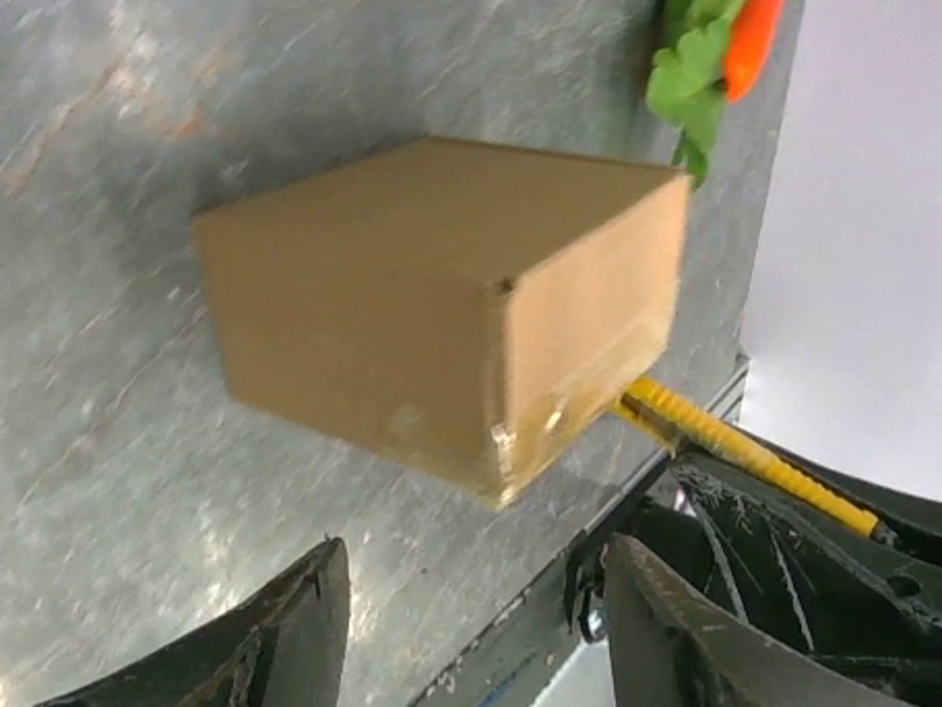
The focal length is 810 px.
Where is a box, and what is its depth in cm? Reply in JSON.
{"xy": [443, 300], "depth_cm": 18.8}
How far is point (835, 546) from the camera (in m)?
0.26
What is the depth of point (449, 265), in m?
0.19
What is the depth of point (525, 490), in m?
0.47
